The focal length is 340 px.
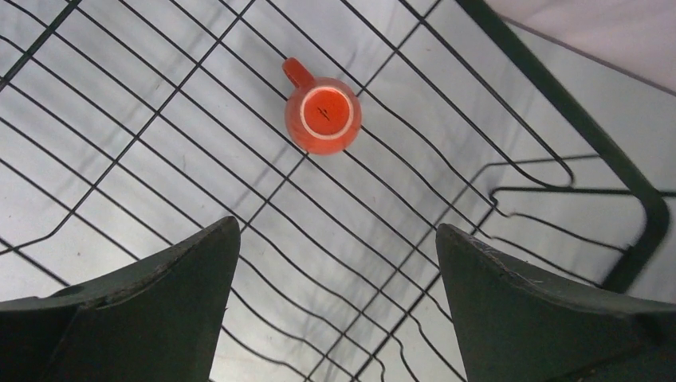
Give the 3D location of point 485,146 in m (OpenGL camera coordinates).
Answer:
(0.149, 0.047, -0.349)

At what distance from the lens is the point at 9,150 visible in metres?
0.289

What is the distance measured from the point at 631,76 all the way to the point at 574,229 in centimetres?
17.7

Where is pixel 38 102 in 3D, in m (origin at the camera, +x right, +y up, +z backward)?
(-0.256, 0.077, -0.288)

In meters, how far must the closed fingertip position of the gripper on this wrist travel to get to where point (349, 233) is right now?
0.184

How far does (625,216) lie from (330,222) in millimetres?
325

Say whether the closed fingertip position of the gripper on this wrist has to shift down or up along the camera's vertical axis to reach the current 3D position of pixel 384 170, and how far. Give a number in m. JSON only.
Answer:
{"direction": "up", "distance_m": 0.039}

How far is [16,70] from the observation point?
282mm

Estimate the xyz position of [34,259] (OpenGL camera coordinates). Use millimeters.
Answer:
(-268, -59, -298)

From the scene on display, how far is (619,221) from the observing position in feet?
1.219

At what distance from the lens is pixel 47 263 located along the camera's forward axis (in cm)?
30.0

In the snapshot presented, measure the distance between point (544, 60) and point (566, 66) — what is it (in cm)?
2.6

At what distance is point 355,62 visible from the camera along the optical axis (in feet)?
1.064

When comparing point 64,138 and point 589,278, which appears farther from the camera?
point 589,278

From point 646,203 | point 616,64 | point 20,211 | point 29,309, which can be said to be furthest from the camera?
point 616,64

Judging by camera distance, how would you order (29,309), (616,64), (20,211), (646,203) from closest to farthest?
(29,309) < (646,203) < (20,211) < (616,64)

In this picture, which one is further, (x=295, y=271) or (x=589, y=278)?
(x=589, y=278)

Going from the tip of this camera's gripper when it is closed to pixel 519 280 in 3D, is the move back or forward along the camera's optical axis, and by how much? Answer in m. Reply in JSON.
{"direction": "back", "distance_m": 0.065}

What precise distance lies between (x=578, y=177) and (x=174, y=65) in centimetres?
41.6

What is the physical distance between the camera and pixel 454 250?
0.125 m

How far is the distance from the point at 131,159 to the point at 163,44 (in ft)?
0.345

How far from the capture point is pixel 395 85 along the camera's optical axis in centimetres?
33.2

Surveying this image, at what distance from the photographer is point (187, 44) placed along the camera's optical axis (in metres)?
0.302

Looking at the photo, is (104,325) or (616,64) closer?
(104,325)

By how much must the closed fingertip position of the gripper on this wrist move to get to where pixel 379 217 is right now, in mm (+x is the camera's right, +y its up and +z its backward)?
(39, -6, -176)

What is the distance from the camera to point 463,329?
117mm

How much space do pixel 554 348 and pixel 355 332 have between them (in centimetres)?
29.4
